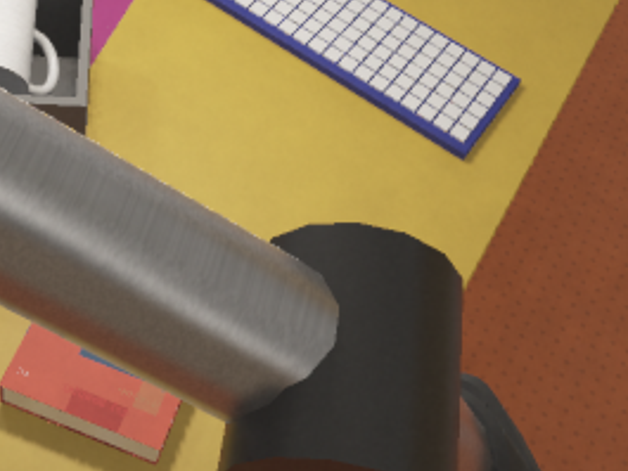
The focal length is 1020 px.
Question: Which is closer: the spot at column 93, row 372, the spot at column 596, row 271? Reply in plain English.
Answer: The nearer one is the spot at column 93, row 372.

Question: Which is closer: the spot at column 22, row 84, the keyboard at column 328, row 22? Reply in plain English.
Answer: The nearer one is the spot at column 22, row 84.

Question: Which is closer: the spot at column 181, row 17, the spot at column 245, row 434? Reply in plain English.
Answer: The nearer one is the spot at column 245, row 434.

